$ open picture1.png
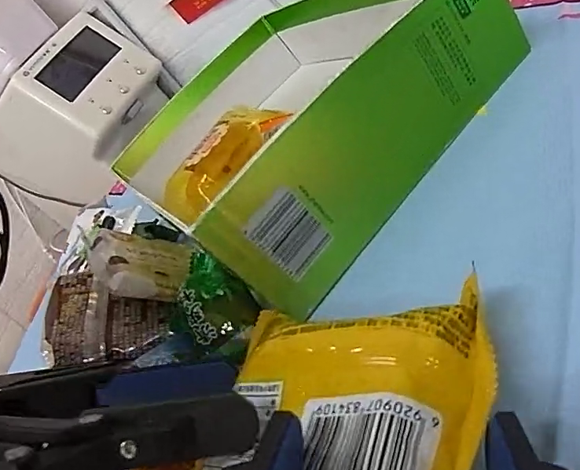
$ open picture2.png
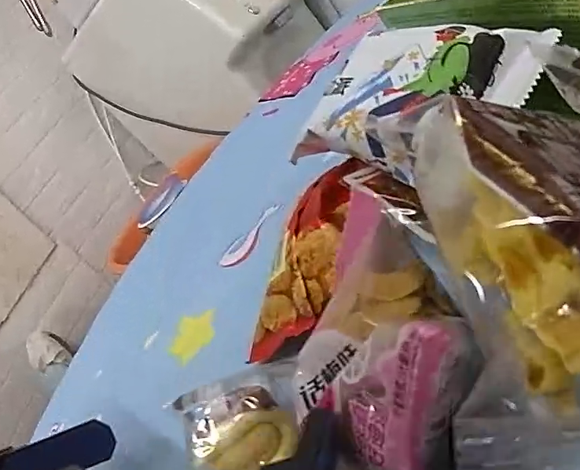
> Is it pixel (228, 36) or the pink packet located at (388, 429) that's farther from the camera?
Pixel (228, 36).
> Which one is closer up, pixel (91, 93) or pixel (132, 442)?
Pixel (132, 442).
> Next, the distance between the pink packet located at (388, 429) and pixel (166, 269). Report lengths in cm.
Around 30.8 centimeters.
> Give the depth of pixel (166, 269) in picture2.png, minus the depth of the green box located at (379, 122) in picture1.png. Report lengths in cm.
16.7 centimeters.
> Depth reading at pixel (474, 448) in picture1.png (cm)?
Around 10.9 centimeters.
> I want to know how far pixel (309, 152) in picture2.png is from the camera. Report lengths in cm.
Around 20.6 centimeters.
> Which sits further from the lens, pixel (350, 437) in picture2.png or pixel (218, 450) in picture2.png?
Pixel (218, 450) in picture2.png.
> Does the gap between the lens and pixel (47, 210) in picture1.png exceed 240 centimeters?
No.
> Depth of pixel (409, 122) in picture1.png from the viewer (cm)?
Around 21.7 centimeters.
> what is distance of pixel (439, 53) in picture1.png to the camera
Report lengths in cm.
Around 21.6 centimeters.
